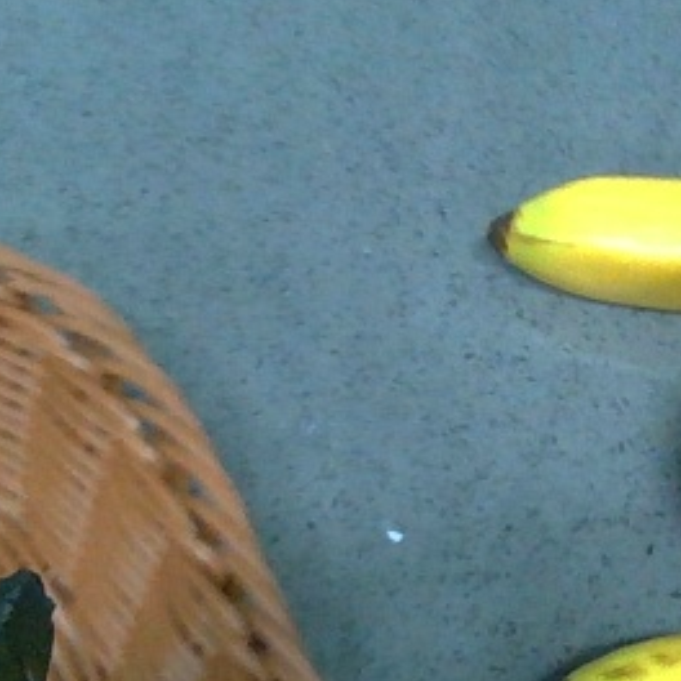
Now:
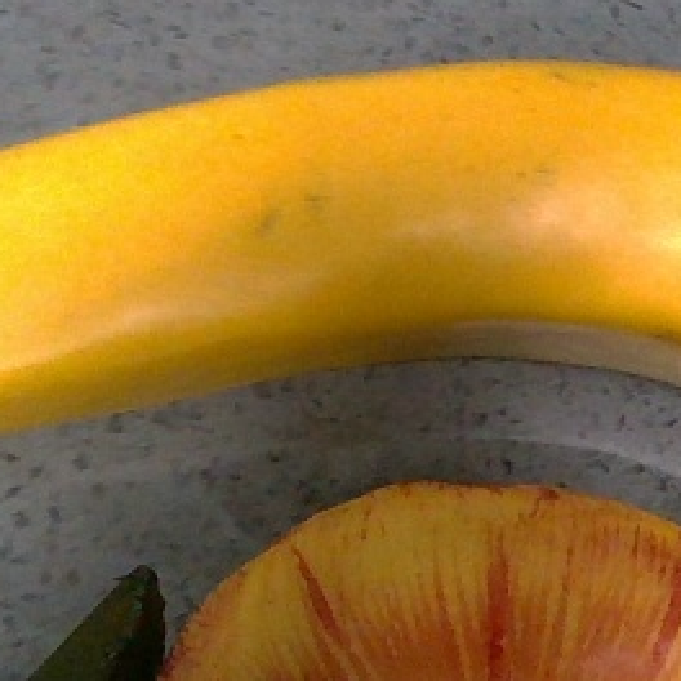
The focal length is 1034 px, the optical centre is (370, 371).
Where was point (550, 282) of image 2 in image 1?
out of view
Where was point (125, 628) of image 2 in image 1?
on the gripper
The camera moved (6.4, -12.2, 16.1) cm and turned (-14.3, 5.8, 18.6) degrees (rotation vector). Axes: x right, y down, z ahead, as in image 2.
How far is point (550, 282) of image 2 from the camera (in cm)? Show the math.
In image 1: out of view, so can't triangulate
Depth by eye ≈ 11.6 cm
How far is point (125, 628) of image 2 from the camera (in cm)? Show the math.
In image 1: it moves with the camera, so can't triangulate
Depth by eye ≈ 8.4 cm
